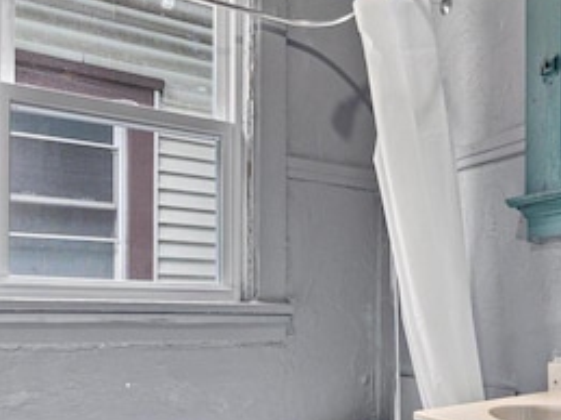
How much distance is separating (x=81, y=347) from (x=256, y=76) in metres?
1.02

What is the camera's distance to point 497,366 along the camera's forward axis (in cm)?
180

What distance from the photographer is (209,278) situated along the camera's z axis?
7.63 ft

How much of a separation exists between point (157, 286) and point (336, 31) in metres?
1.11

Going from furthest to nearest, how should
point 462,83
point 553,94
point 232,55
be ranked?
1. point 232,55
2. point 462,83
3. point 553,94

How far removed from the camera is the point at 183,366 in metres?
2.18

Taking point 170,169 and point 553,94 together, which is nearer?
point 553,94

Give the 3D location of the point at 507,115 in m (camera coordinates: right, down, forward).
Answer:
(0.64, -0.27, 1.85)

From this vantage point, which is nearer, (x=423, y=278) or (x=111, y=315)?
(x=423, y=278)

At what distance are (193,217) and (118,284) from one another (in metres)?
0.33

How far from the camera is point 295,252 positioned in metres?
2.36

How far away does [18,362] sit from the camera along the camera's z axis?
2018mm

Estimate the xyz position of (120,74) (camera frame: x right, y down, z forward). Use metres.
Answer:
(-0.49, -0.43, 2.45)

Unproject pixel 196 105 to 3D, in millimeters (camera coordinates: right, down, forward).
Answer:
(-261, -344, 2460)

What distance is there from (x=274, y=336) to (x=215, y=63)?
942mm

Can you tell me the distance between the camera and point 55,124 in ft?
7.36

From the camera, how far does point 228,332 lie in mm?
2233

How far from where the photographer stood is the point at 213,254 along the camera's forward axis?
2343 millimetres

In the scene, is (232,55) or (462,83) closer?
(462,83)

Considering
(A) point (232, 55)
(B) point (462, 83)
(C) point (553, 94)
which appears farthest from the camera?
(A) point (232, 55)

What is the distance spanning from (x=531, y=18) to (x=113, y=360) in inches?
60.4

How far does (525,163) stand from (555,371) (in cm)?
56

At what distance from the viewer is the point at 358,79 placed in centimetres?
256
